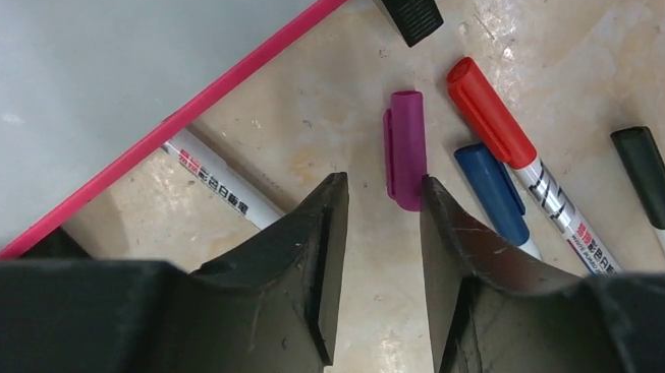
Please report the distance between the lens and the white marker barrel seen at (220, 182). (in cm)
15.0 centimetres

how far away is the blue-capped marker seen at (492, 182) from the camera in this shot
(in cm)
15.3 centimetres

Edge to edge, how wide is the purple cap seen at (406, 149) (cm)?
1.4 centimetres

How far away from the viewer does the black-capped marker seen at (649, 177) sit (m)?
0.156 metres

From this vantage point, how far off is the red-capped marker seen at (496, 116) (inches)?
5.8 inches

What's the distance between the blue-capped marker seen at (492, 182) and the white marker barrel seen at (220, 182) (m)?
0.094 metres

